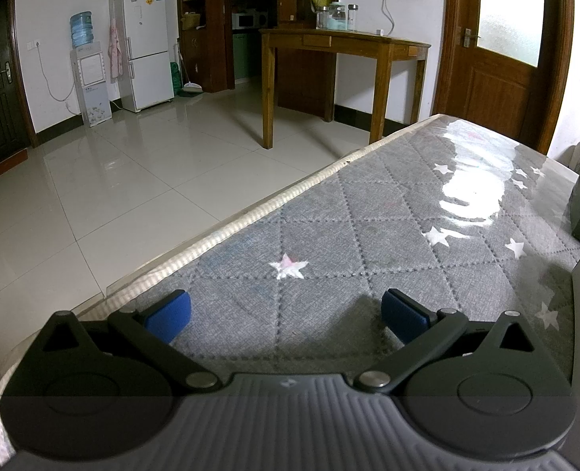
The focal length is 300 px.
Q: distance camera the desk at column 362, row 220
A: That's 20.6 cm.
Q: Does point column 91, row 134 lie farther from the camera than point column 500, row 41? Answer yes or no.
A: Yes
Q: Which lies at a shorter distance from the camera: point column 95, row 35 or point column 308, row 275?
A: Should be point column 308, row 275.
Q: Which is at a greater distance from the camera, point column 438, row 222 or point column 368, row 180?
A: Point column 368, row 180 lies farther out.
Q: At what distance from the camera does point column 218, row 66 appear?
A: Estimated at 301.7 cm.
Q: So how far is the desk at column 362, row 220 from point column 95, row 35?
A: Roughly 358.7 cm.
